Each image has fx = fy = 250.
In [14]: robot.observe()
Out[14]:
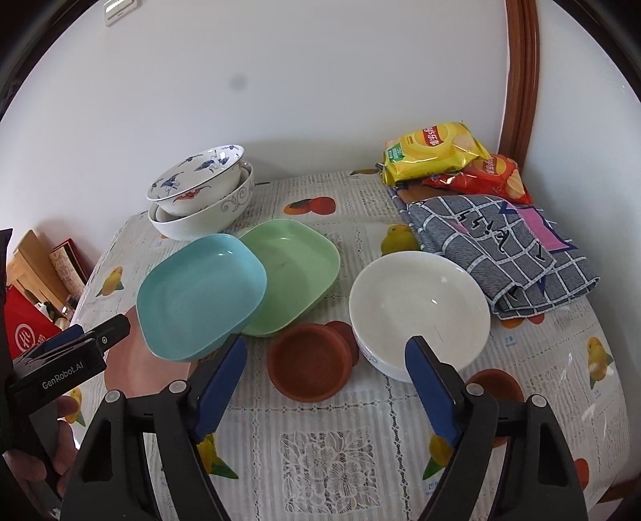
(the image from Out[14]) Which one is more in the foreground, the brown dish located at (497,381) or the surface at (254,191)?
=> the brown dish located at (497,381)
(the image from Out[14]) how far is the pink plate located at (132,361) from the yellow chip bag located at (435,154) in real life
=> 52 cm
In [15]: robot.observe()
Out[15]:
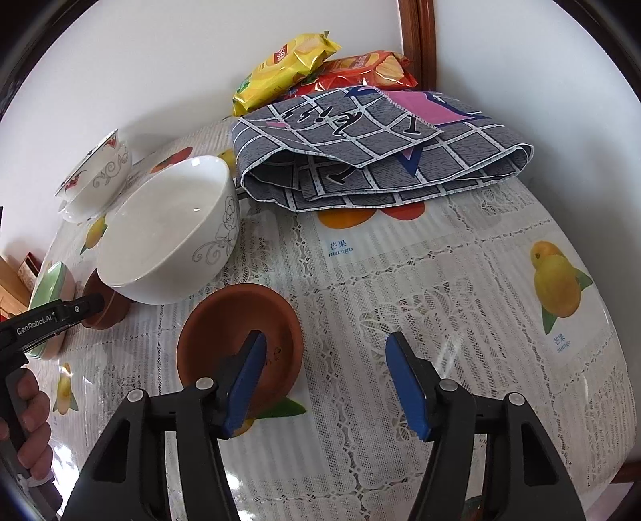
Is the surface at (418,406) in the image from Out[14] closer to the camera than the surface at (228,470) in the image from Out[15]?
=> nope
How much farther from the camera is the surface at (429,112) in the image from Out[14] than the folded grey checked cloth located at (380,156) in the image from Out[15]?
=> 23 cm
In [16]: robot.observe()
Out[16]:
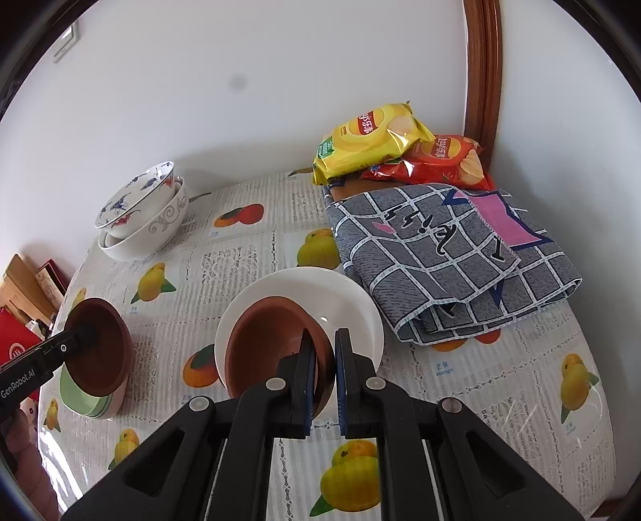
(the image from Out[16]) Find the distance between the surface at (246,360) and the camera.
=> 12 cm
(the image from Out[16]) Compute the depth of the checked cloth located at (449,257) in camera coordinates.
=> 23 cm
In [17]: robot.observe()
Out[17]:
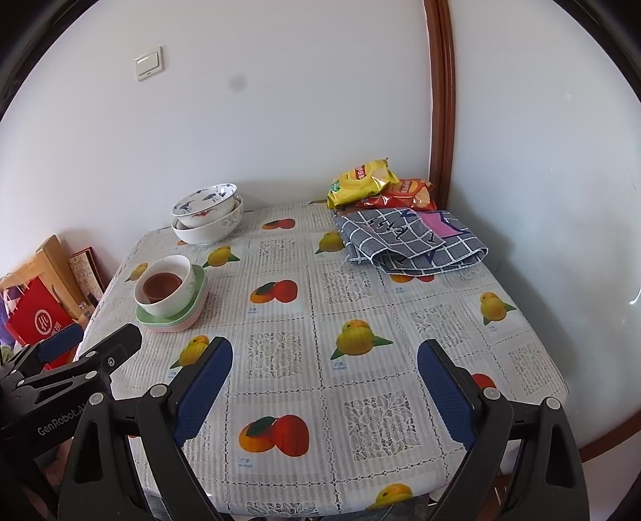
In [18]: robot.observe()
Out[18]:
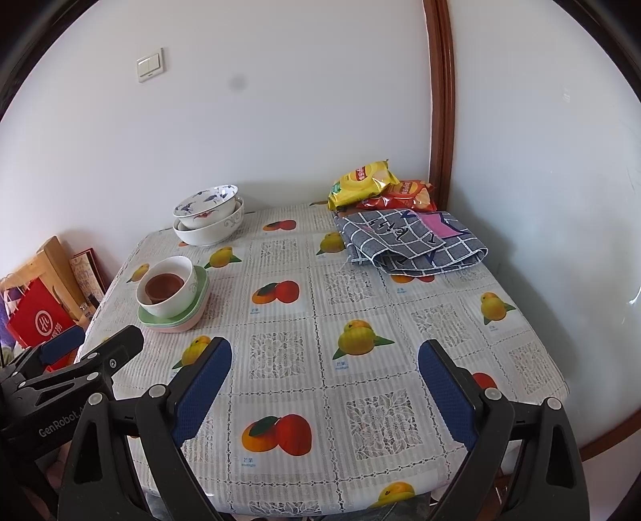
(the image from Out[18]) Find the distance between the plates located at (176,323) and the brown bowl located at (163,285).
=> 8 cm
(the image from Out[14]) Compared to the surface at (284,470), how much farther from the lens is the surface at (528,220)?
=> 11 cm
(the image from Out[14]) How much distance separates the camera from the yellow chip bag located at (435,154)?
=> 33 cm
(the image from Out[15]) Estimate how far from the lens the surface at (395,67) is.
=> 23 cm
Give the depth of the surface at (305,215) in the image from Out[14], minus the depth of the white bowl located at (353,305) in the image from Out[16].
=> 19 cm
